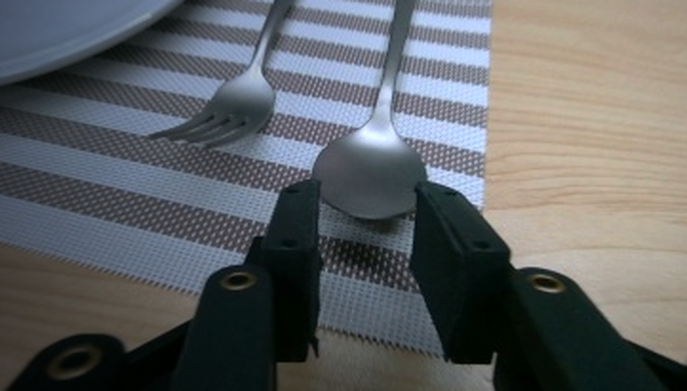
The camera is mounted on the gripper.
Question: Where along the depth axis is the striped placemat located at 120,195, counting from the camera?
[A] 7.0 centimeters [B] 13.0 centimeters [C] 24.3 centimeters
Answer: B

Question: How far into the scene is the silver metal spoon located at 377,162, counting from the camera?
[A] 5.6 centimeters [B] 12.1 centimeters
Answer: B

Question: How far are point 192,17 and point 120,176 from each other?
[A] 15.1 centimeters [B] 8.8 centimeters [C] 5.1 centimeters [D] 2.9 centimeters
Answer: B

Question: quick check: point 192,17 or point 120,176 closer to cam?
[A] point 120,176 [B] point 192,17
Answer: A

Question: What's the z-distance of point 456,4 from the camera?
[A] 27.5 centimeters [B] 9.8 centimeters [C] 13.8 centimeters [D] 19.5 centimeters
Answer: D

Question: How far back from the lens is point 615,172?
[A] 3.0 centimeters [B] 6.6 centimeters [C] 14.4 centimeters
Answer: C

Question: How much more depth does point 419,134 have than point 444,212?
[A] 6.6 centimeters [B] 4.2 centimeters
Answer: A

